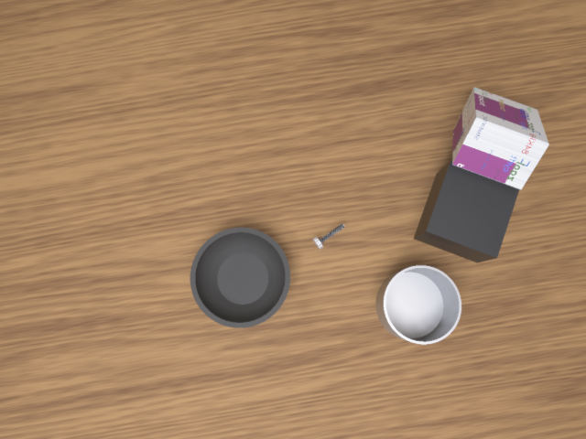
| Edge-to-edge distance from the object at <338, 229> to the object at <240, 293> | 3.3 centimeters |
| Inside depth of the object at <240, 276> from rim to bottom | 2.5 centimeters |
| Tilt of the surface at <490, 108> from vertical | 44° |
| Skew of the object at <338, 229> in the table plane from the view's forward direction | 56° |
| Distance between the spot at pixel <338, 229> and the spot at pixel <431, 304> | 11.1 centimeters |
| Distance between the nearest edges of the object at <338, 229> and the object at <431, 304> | 6.2 centimeters |
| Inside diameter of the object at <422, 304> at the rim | 6.2 centimeters |
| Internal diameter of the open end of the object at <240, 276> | 8.0 centimeters |
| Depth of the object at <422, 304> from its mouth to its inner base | 4.7 centimeters |
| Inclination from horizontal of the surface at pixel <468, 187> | 0° |
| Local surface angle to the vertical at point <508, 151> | 46° |
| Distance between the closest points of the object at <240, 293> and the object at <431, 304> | 8.1 centimeters |
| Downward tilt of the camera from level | 80° |
